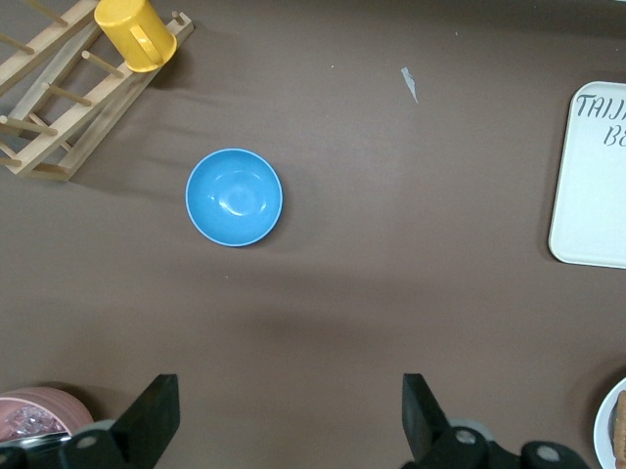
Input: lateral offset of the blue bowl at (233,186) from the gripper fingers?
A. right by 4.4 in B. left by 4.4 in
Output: B
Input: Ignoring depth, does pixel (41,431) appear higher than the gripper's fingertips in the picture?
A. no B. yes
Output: A
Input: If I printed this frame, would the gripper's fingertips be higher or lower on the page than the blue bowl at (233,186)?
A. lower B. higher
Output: A
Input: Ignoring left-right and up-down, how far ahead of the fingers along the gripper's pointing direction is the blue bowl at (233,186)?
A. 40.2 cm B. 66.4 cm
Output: A
